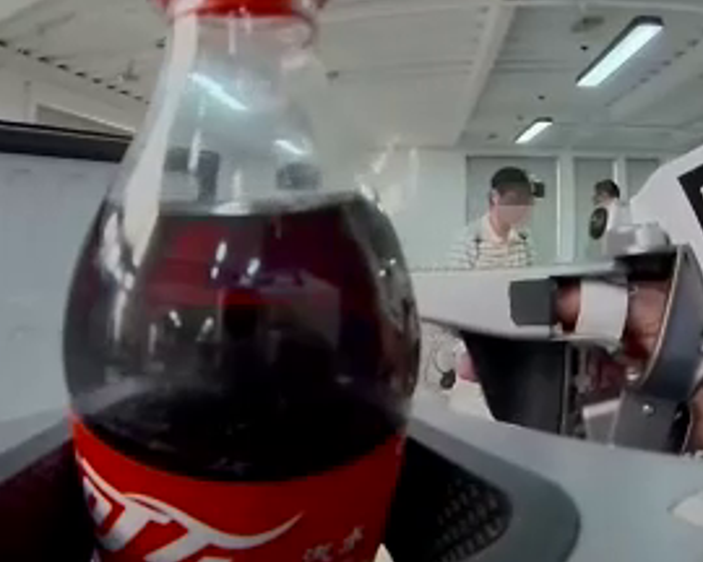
Estimate the distance from the camera to point 381,97. A rough figure will do. 4053 millimeters
What's farther from the viewpoint: point 167,6 or point 100,186? point 100,186
Point 53,344: how much farther than point 287,152? A rough figure will do. 298 millimeters
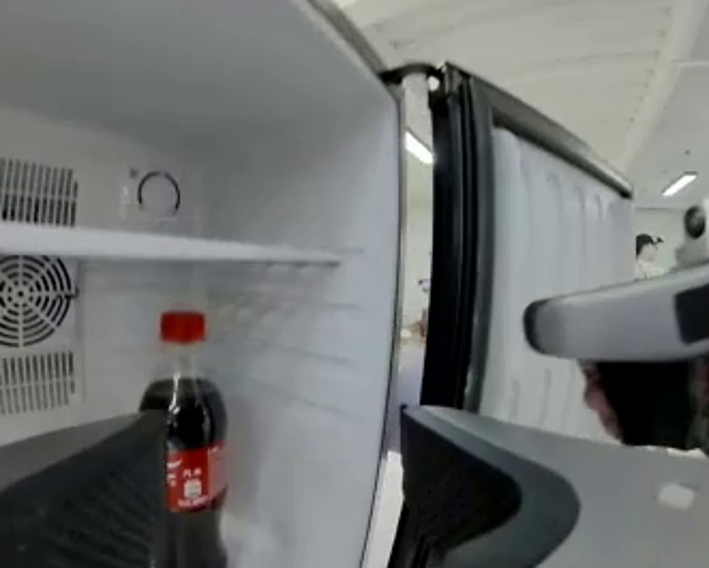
Estimate the distance from the camera to point 202,423. A rough figure will do. 180 millimeters
What's farther from the viewpoint: point 528,39 or point 11,429? point 528,39
Point 553,423: how much farther than point 395,232? A rough figure will do. 108 millimeters
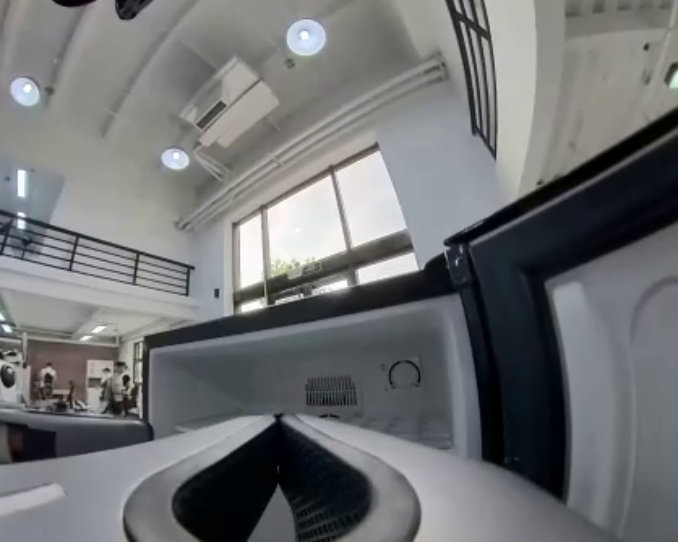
Estimate the distance from the camera to point 64,331. A rough figure will do. 3618 millimeters
What's farther from the viewpoint: point 239,224 or point 318,226? point 239,224
Point 284,258: how much farther than point 464,103? A rough figure will do. 1349 millimeters
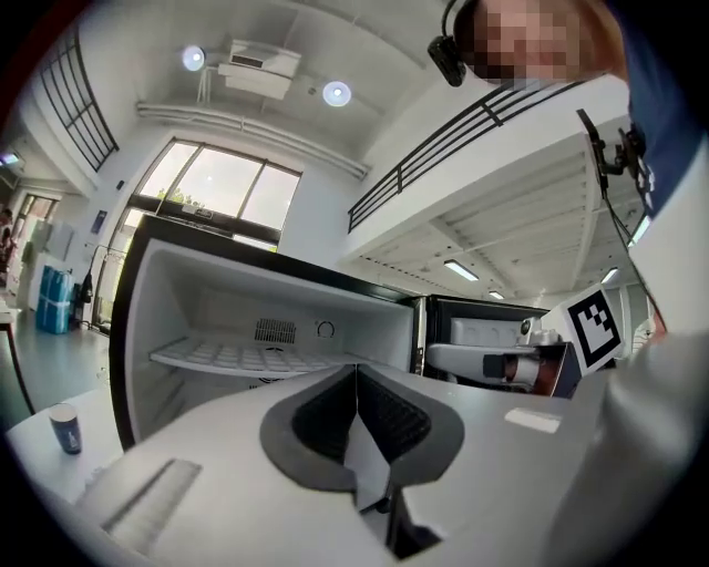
Estimate the distance from the camera to point 406,160. A rough figure will do. 2191 millimeters
What's farther from the viewpoint: point 202,307 or point 482,251? point 482,251
Point 290,200: how much farther than point 417,214? A rough figure will do. 1610 millimeters
